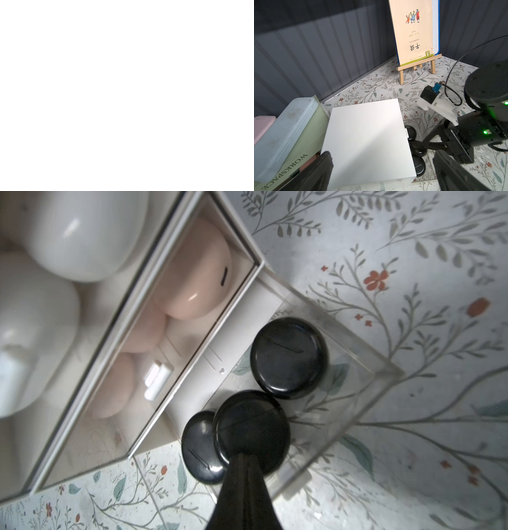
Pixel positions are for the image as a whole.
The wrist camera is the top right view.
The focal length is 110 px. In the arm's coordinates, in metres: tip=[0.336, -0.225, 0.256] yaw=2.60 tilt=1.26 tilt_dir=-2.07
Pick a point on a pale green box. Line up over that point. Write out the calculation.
Pale green box: at (304, 137)
Where the gripper would land: (390, 178)
Gap right in the picture ~ -0.224 m
Gap up in the picture ~ 0.094 m
Picture right, in the arm's axes = (cos(yaw), sin(yaw)) = (cos(2.60), sin(2.60)) = (-0.857, 0.516)
Picture up, in the arm's axes = (-sin(yaw), cos(yaw)) = (-0.516, -0.857)
Move = gap right * picture right + gap up * picture up = -0.224 * (-0.857, 0.516) + 0.094 * (-0.516, -0.857) = (0.143, -0.196) m
Target = tip + move = (0.336, -0.225) + (0.143, -0.196) = (0.479, -0.421) m
Distance to move = sqrt(0.143**2 + (-0.196)**2) = 0.243 m
Lined up to begin with (within 0.02 m)? 0.243 >= 0.02, so no
